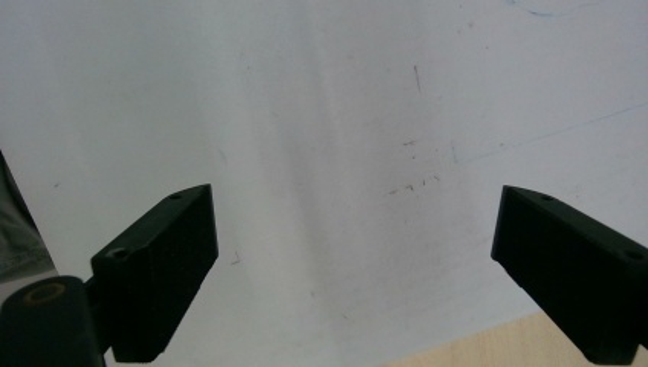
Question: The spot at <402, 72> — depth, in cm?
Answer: 20 cm

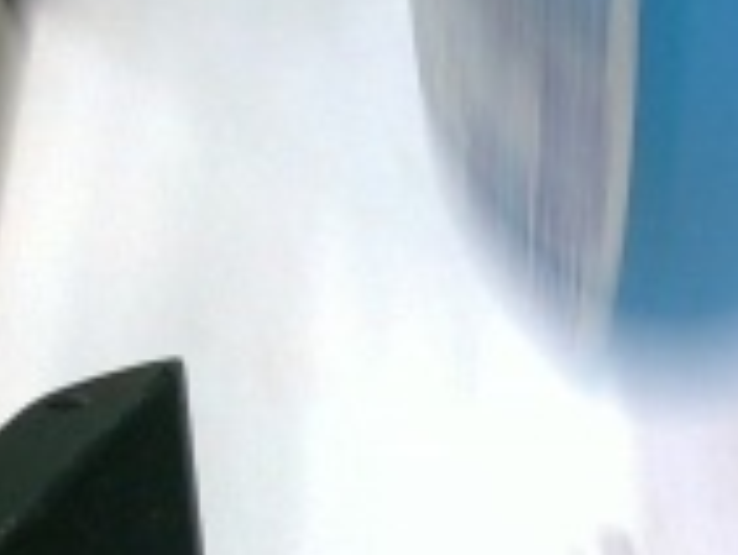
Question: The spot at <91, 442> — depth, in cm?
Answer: 8 cm

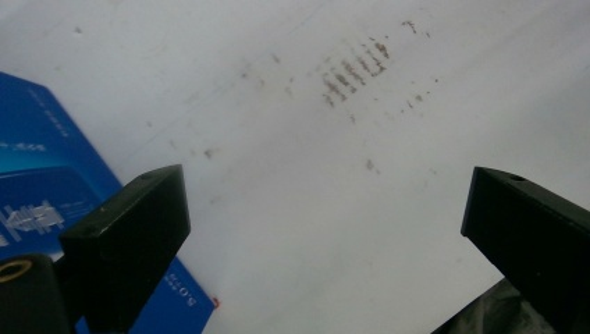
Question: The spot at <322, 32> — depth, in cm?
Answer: 27 cm

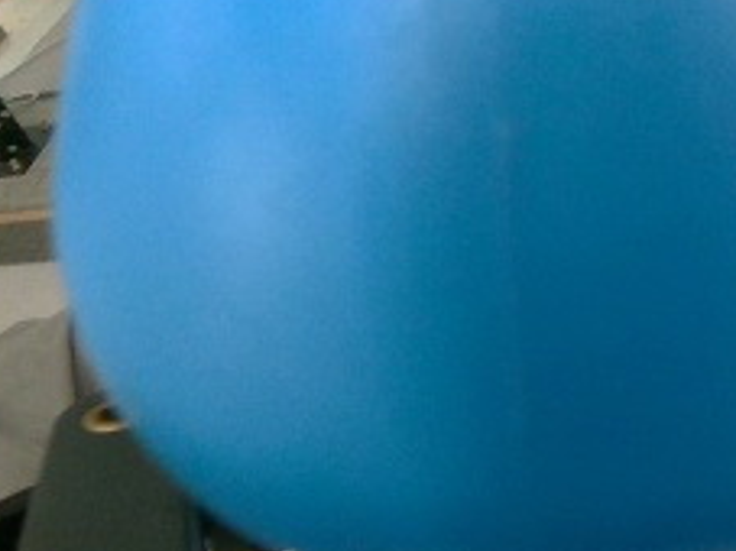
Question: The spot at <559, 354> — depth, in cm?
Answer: 5 cm

